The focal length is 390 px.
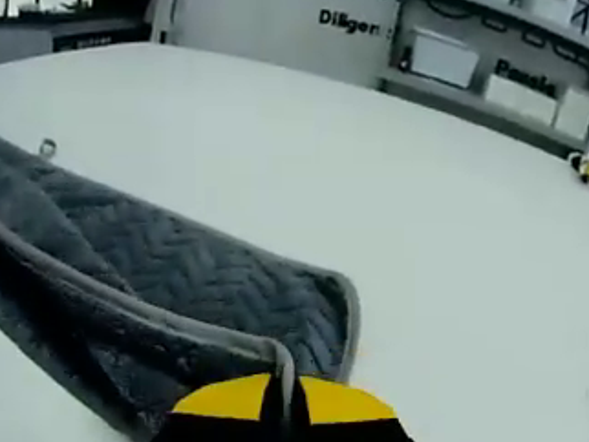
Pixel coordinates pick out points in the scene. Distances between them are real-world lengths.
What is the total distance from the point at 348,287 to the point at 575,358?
0.670 ft

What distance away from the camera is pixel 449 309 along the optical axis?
273 mm

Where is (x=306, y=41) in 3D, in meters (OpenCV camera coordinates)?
(0.098, -1.300, 2.586)

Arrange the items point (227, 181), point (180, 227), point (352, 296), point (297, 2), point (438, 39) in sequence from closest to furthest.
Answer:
point (352, 296) < point (180, 227) < point (227, 181) < point (438, 39) < point (297, 2)

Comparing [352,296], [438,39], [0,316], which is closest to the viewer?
[0,316]

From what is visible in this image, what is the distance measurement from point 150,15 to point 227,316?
2818 millimetres

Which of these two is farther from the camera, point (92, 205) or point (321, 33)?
point (321, 33)

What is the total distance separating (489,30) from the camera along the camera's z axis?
211.7 cm

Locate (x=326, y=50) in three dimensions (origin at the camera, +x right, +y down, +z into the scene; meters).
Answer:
(0.241, -1.220, 2.575)

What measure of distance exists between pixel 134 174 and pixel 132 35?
266.0cm

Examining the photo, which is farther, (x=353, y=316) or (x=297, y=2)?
(x=297, y=2)

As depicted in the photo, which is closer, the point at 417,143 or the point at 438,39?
the point at 417,143

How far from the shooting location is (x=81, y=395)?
0.514 feet

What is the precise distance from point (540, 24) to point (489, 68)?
710 mm

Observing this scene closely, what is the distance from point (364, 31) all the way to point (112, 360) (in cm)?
270.9

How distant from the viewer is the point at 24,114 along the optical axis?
452 millimetres

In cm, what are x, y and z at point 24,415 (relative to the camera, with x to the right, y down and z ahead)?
(-12.8, 9.7, 13.6)

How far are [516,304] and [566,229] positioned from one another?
26.8 centimetres

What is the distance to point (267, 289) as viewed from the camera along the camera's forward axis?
249mm

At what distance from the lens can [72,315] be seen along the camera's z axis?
0.631 feet

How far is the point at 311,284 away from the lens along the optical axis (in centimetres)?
26.0

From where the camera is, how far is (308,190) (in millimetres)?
401

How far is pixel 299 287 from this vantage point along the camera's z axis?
255 mm
